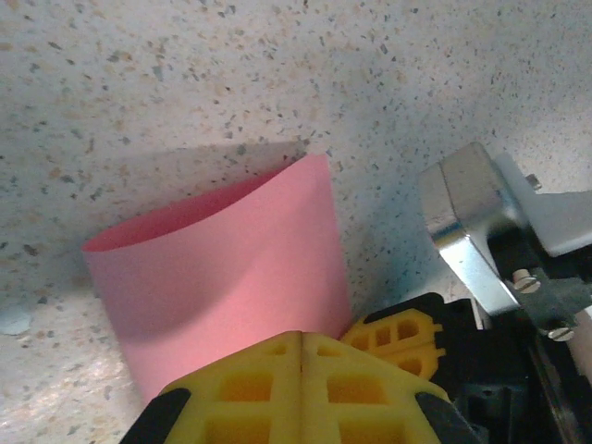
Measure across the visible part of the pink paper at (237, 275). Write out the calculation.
Actual span ≈ 9.4 cm
Endpoints: (111, 320), (338, 240)
Span in pixels = √((338 - 111)² + (320 - 240)²) = 241 px
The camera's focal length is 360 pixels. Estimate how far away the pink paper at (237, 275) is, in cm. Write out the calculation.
Depth = focal length × actual span / span in pixels = 360 × 9.4 / 241 = 14.0 cm
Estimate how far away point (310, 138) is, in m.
0.14
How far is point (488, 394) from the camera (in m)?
0.12
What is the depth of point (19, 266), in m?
0.10
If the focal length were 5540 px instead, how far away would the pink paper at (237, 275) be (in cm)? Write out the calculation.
Depth = focal length × actual span / span in pixels = 5540 × 9.4 / 241 = 216.1 cm
